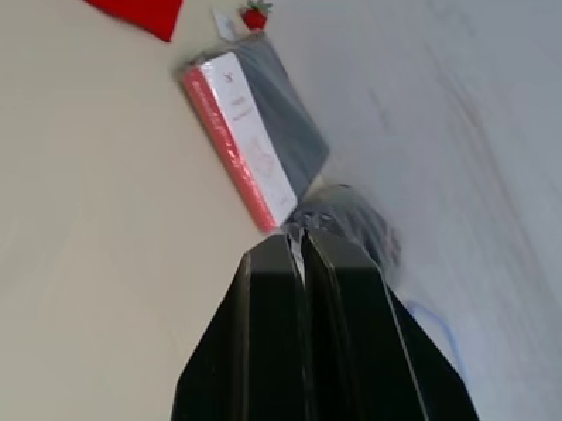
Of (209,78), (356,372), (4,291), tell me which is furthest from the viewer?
(209,78)

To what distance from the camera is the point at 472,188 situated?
0.64 metres

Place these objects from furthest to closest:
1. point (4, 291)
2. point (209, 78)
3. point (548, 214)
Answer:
point (548, 214) → point (209, 78) → point (4, 291)

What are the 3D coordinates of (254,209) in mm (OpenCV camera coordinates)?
(-22, -1, 455)

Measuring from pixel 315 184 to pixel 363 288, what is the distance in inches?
23.10

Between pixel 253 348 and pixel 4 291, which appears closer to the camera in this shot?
pixel 253 348

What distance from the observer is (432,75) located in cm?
64.6

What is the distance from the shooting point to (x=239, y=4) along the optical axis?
641 mm

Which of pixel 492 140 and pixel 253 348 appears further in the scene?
pixel 492 140

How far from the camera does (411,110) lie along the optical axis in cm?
65.7

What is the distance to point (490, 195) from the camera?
0.63m

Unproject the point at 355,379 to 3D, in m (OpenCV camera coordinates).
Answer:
(0.008, 0.019, 0.062)

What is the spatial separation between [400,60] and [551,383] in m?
0.40

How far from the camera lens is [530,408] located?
0.63 meters

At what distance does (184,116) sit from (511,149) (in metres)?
0.39

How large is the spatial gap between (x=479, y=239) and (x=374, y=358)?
61.3cm

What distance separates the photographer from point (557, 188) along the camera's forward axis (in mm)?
607

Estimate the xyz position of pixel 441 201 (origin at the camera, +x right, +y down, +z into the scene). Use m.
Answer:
(0.185, -0.011, 0.652)

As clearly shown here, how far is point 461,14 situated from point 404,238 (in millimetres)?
265

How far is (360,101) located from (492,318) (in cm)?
29.5

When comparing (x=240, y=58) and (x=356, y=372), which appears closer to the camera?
(x=356, y=372)

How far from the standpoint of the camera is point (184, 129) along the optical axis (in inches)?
16.20

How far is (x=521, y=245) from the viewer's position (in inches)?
24.53
